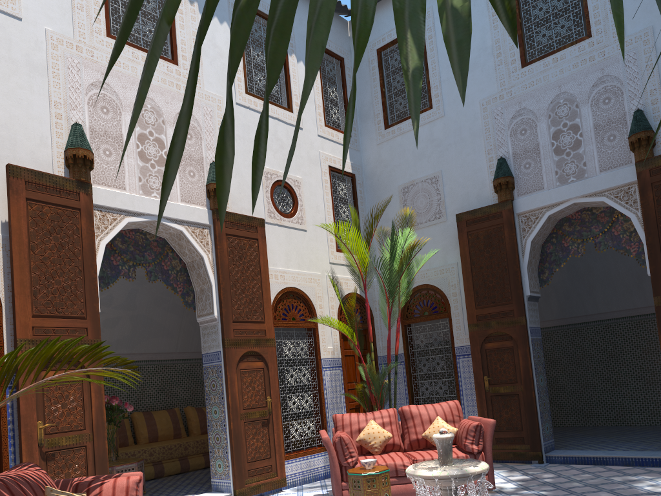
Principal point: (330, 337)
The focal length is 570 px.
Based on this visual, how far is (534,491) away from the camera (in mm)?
4234

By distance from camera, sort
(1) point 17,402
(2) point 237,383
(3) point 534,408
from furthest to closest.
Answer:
(3) point 534,408
(2) point 237,383
(1) point 17,402

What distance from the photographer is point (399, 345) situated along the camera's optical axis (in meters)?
6.37

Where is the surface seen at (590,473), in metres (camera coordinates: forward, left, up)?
(4.68, -2.15, -1.13)

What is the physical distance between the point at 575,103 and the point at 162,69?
3633 millimetres

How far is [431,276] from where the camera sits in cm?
609

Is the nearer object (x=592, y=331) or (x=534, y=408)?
(x=534, y=408)

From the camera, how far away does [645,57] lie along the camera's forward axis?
471 cm

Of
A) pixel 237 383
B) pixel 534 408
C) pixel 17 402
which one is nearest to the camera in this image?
pixel 17 402

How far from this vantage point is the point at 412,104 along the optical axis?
4.33 feet

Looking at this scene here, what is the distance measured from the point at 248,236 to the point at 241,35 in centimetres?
417

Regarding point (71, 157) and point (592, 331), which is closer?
point (71, 157)

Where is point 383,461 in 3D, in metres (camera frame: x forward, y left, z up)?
(4.33, -0.40, -0.95)

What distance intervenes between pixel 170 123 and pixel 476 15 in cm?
334

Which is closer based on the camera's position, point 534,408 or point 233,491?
point 233,491

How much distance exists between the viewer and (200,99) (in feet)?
16.4

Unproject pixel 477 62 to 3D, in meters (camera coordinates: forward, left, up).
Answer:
(5.74, -1.49, 2.78)

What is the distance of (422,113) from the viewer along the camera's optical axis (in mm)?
6162

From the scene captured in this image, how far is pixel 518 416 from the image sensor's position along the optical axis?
537 centimetres

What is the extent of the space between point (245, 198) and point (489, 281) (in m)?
2.48

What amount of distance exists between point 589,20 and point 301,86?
2.81m

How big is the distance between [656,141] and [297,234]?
3.26 m

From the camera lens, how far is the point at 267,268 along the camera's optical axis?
207 inches
